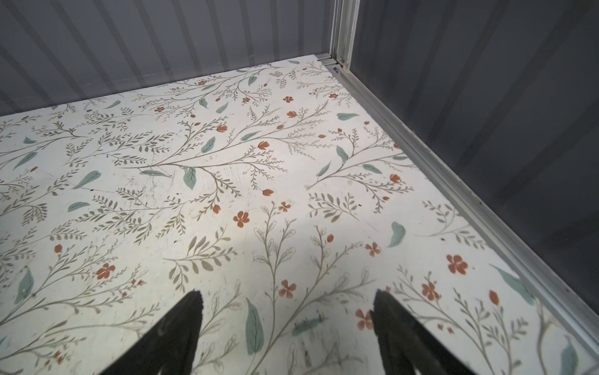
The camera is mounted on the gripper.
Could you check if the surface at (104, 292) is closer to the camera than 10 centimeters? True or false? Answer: false
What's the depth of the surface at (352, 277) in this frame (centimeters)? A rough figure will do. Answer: about 18 centimeters
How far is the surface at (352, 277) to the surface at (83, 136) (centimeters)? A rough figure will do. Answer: about 41 centimeters
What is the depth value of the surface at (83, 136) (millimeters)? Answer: about 314 millimeters
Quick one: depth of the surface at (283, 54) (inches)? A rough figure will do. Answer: about 18 inches
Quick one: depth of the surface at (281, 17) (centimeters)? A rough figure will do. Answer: about 42 centimeters
